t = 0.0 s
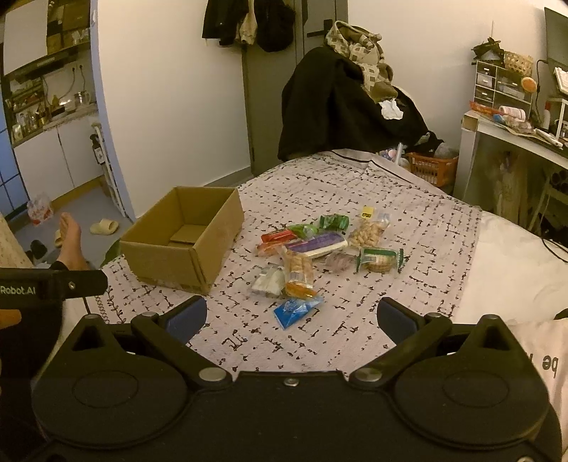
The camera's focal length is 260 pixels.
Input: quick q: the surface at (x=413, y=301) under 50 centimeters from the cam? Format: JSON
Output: {"answer": true}
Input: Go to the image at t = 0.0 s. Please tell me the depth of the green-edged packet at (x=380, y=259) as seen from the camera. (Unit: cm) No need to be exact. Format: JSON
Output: {"answer_cm": 41}
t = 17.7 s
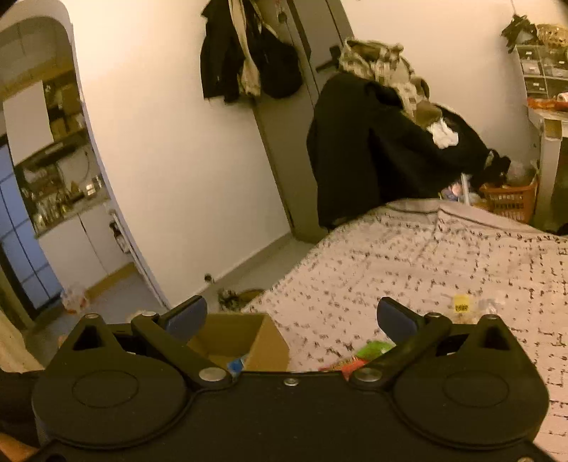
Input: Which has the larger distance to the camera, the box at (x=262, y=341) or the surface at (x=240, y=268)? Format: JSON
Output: {"answer": "surface at (x=240, y=268)"}
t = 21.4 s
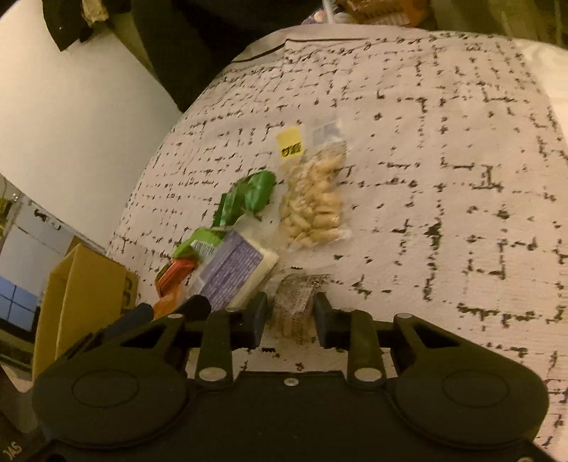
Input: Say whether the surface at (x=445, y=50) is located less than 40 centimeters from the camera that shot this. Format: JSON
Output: {"answer": true}
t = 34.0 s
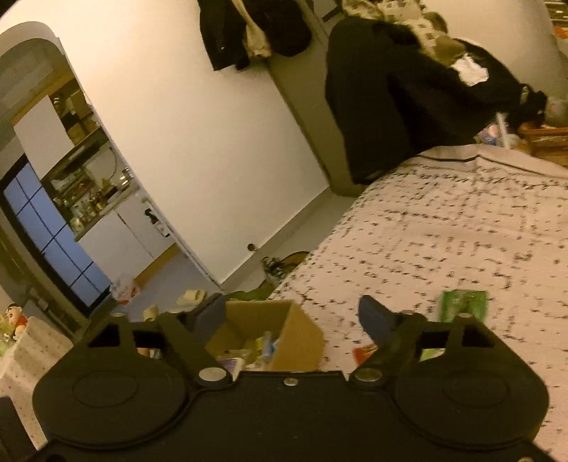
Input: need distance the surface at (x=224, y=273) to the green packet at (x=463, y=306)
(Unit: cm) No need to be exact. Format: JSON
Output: {"answer_cm": 130}
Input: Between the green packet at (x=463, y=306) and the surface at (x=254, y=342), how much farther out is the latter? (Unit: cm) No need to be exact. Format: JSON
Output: {"answer_cm": 16}
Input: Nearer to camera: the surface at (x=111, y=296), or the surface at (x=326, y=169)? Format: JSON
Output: {"answer": "surface at (x=326, y=169)"}
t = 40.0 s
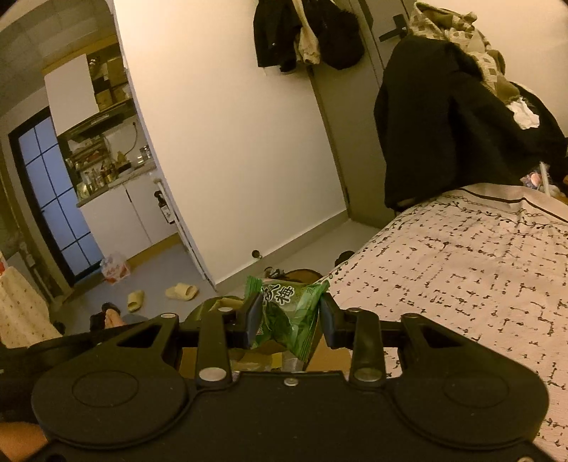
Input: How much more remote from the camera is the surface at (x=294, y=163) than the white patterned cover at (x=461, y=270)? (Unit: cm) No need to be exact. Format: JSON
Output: {"answer_cm": 107}
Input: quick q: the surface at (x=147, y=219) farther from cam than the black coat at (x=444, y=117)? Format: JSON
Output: {"answer": true}
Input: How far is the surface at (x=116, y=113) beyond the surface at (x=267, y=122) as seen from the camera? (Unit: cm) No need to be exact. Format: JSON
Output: {"answer_cm": 69}
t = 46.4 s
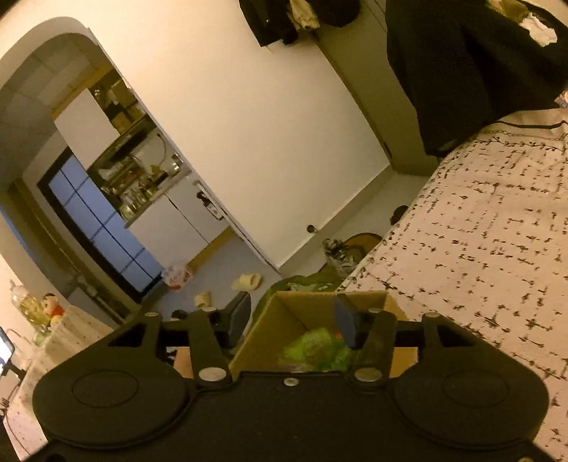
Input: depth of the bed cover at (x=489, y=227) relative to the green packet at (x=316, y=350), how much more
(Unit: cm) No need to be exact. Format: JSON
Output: {"answer_cm": 4}
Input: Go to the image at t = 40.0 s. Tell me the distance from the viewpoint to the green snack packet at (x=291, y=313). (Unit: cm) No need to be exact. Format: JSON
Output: {"answer_cm": 13}
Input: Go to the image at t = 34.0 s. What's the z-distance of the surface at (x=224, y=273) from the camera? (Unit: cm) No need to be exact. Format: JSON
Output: {"answer_cm": 141}
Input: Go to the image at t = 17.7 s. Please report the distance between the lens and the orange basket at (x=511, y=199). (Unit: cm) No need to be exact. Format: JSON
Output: {"answer_cm": 41}
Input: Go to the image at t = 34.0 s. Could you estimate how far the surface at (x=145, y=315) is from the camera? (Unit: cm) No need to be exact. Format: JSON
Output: {"answer_cm": 156}
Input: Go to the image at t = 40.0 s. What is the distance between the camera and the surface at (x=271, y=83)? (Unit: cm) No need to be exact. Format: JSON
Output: {"answer_cm": 122}
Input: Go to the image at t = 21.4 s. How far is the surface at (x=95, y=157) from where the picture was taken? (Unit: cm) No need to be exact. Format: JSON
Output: {"answer_cm": 100}
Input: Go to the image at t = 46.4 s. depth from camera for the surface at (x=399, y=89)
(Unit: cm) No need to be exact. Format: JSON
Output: {"answer_cm": 102}
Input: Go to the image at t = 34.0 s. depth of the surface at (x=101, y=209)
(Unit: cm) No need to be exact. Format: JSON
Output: {"answer_cm": 207}
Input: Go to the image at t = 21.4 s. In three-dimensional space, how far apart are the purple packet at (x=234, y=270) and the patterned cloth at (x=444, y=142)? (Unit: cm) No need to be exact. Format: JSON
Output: {"answer_cm": 19}
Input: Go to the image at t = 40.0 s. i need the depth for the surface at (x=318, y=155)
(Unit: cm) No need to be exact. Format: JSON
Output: {"answer_cm": 146}
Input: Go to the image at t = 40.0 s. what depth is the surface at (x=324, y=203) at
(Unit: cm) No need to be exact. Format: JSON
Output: {"answer_cm": 155}
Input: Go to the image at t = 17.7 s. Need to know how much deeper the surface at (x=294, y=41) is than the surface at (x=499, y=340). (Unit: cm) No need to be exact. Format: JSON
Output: {"answer_cm": 97}
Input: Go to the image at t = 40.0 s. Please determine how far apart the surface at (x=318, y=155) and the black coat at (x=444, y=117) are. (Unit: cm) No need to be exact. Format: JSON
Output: {"answer_cm": 110}
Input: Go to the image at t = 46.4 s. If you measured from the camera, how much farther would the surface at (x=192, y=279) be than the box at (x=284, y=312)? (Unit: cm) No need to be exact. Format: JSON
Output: {"answer_cm": 189}
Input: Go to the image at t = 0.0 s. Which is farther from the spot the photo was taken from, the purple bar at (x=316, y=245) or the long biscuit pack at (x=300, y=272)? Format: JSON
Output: {"answer": "purple bar"}
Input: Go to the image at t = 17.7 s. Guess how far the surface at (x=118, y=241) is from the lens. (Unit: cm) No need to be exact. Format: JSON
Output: {"answer_cm": 134}
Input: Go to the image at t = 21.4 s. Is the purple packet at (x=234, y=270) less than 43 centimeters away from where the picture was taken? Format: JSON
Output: {"answer": true}
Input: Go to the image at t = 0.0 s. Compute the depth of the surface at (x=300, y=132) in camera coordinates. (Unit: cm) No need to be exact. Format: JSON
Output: {"answer_cm": 81}
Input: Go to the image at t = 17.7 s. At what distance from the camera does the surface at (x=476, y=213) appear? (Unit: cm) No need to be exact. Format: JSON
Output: {"answer_cm": 47}
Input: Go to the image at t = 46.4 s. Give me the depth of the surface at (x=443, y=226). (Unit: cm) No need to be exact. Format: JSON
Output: {"answer_cm": 33}
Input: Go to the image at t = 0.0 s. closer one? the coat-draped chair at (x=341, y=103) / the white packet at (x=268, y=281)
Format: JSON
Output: {"answer": "white packet"}
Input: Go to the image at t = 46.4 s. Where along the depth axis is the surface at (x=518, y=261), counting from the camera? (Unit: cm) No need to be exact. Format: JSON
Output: {"answer_cm": 21}
